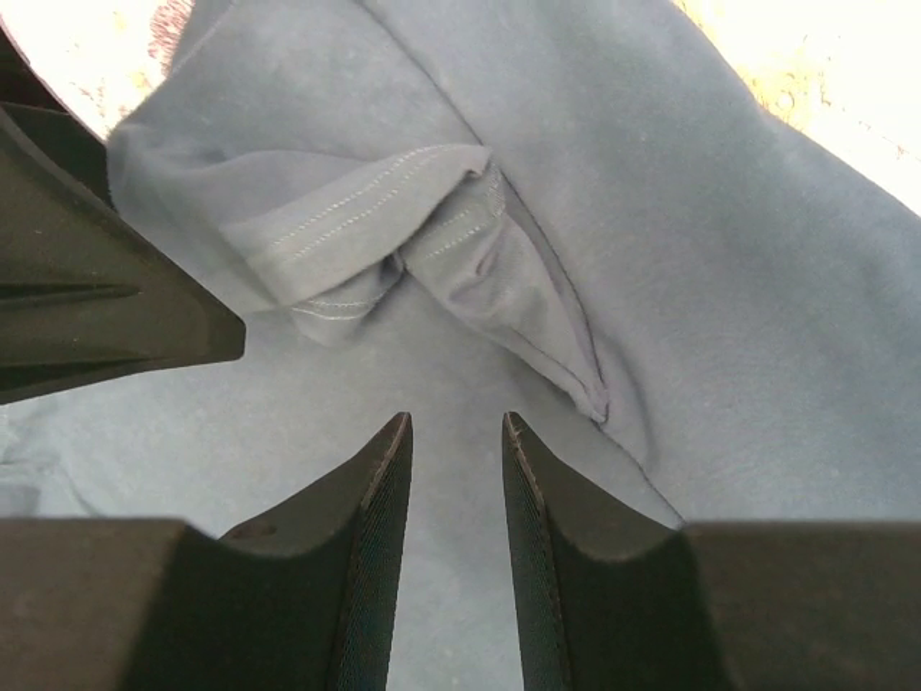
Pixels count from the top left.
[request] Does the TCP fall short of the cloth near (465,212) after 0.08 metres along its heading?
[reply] no
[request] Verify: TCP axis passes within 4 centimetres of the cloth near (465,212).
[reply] yes
